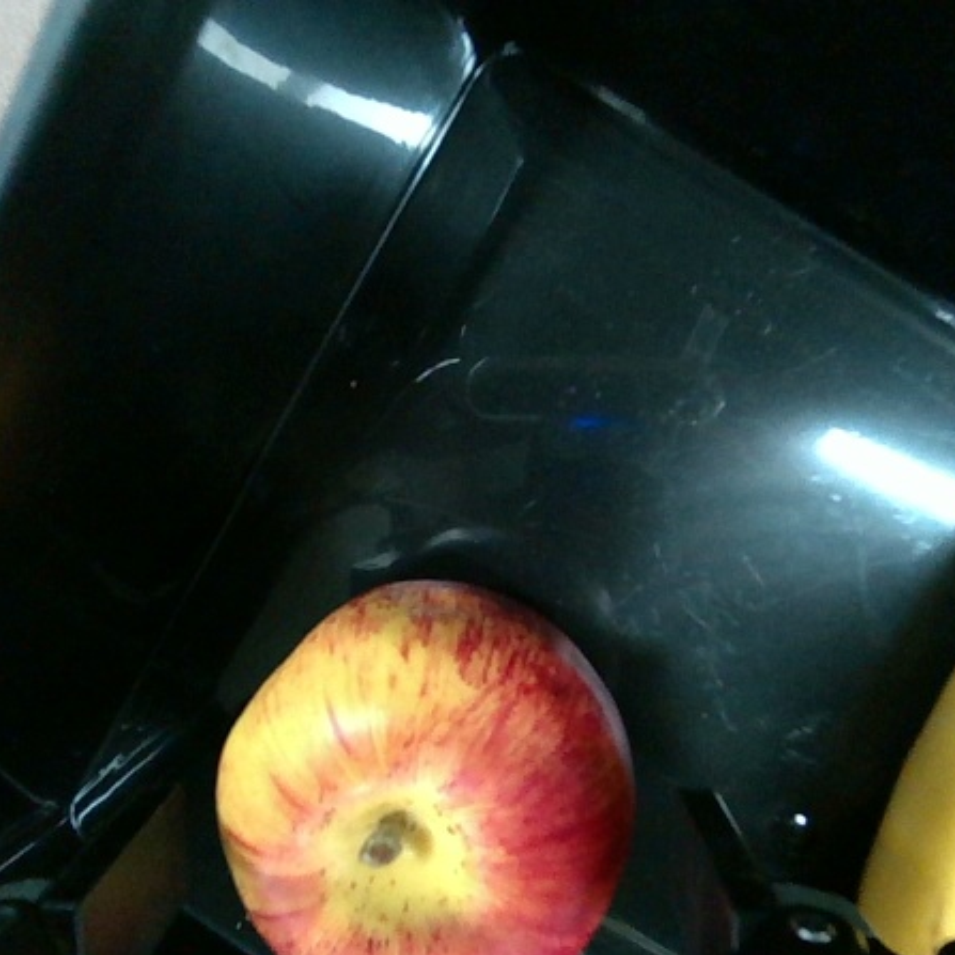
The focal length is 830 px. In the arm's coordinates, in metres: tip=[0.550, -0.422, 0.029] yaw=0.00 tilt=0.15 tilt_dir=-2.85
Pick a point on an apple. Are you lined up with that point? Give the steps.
Apple: at (428, 789)
Spot straight below the gripper: (429, 835)
Error right in the picture ≈ 0.008 m
Error up in the picture ≈ 0.026 m
Picture right, in the arm's axes = (cos(yaw), sin(yaw)) = (cos(0.00), sin(0.00)) = (1.000, 0.000)
Picture up, in the arm's axes = (-sin(yaw), cos(yaw)) = (0.000, 1.000)
Move = error right × picture right + error up × picture up = 0.008 × (1.000, 0.000) + 0.026 × (0.000, 1.000) = (0.008, 0.026) m
New position = tip + move = (0.550, -0.422) + (0.008, 0.026) = (0.558, -0.396) m
Distance to move = √(0.008² + 0.026²) = 0.027 m
Lined up (within 0.02 m)? 0.027 ≥ 0.02, so no
